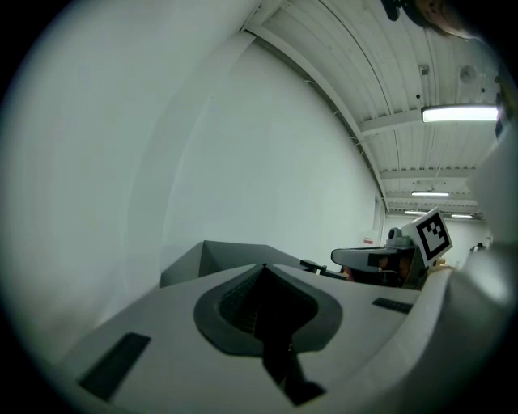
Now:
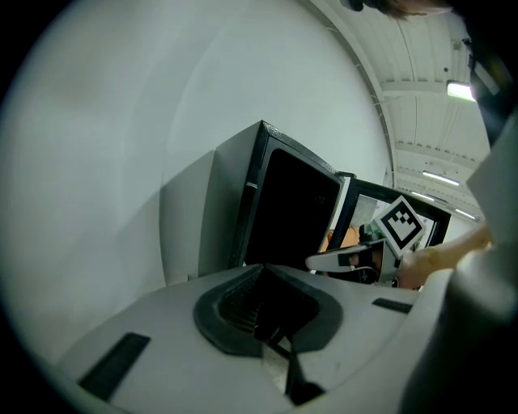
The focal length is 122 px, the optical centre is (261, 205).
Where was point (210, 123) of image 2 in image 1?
[196, 220]
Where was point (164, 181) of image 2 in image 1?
[162, 270]
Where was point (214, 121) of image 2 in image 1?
[199, 218]
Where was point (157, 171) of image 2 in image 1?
[156, 269]
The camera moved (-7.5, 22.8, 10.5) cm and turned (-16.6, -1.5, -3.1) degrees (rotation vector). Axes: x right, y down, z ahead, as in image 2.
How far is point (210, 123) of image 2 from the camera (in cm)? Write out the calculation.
Same point in image 1: (196, 220)
Lens distortion: too large to triangulate
Depth ≈ 41.2 cm
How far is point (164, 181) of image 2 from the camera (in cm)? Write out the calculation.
Same point in image 1: (162, 270)
Lens distortion: too large to triangulate
Depth ≈ 39.7 cm
